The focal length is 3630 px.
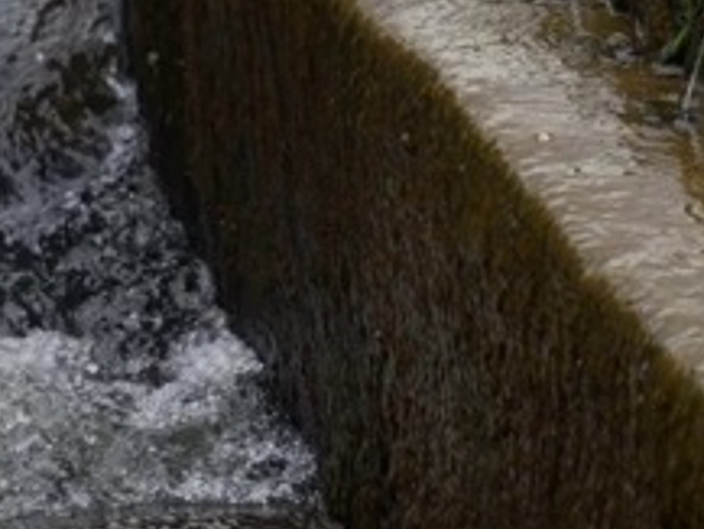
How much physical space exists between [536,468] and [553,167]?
1.55ft

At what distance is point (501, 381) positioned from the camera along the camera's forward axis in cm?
529

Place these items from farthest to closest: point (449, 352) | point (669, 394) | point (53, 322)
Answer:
point (53, 322) > point (449, 352) > point (669, 394)

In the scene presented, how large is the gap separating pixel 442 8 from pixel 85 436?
4.94 feet

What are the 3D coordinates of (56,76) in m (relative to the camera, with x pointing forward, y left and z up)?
(8.03, 0.65, 0.42)

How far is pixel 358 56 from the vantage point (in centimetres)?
576

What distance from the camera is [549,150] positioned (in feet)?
16.6

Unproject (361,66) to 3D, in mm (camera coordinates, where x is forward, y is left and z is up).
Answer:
(5755, -15, 313)

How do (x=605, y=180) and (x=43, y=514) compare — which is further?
(x=43, y=514)

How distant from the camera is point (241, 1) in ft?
21.8

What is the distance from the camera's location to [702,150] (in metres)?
4.99

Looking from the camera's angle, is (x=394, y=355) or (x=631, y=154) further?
(x=394, y=355)

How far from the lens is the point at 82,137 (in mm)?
7892

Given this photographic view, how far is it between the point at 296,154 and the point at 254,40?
0.94 feet

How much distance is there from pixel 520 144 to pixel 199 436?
5.98 ft

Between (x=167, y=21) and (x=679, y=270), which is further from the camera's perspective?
(x=167, y=21)

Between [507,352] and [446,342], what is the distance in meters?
0.37

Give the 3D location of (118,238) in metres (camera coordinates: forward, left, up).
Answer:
(7.60, 0.49, 0.05)

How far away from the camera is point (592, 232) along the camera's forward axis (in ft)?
15.9

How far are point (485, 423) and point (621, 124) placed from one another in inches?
22.9

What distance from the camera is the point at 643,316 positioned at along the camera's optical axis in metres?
4.62

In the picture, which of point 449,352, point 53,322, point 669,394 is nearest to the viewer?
point 669,394

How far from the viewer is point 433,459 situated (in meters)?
5.77
